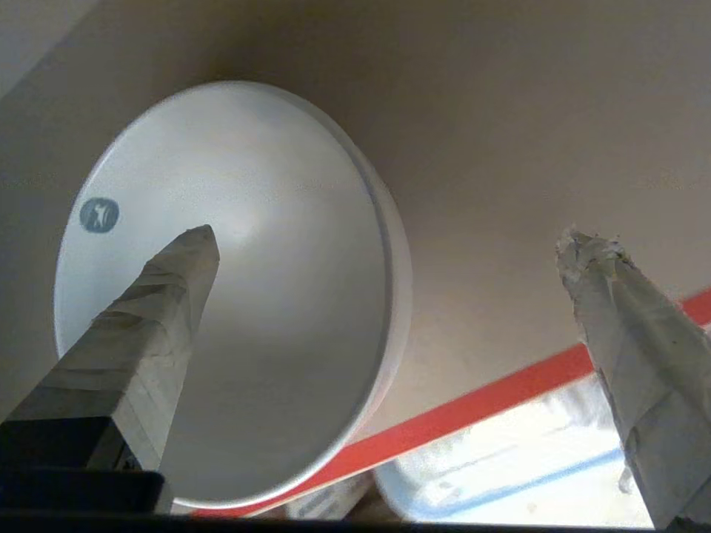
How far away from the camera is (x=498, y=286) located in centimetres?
15.9

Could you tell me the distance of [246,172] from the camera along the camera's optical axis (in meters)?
0.171

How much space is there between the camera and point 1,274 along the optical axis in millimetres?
268

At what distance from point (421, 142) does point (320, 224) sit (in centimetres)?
4.9

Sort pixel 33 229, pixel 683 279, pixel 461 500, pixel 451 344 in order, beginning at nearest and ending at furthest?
pixel 683 279 < pixel 451 344 < pixel 33 229 < pixel 461 500

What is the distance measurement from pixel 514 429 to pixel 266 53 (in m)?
0.293

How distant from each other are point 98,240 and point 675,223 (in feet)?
0.621

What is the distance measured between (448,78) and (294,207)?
0.243ft

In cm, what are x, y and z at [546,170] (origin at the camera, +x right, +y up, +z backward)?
(6.3, 3.2, -15.7)

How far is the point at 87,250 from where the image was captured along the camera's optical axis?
0.166 meters

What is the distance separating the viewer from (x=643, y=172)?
5.71 inches

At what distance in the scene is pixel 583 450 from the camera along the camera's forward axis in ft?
1.031

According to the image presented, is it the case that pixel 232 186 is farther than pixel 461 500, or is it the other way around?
pixel 461 500

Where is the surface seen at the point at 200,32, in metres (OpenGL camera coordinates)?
(-0.075, 0.114, -0.229)

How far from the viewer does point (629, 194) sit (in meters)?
0.146

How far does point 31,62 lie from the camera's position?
0.273 meters

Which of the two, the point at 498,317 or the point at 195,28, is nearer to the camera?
the point at 498,317

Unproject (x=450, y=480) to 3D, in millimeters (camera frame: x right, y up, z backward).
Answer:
(70, -159, -348)

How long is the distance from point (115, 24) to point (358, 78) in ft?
0.512

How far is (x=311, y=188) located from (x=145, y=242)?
68 mm

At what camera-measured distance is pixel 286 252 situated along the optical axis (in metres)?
0.174

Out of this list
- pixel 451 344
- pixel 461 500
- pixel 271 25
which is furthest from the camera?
pixel 461 500
